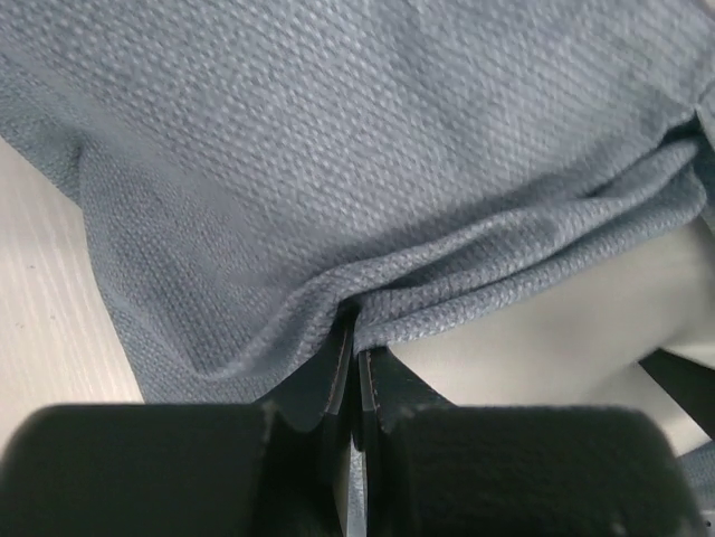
Distance from camera to the surface at 522,506: does it exceed 4.9cm? Reply YES or NO. NO
How far away does the surface at 473,90 sit from the point where this was shot? No need to be exact. 18cm
Tell me how far into the scene the pillowcase near 335,145 sits, measured from the camera. No need to be exact. 18cm
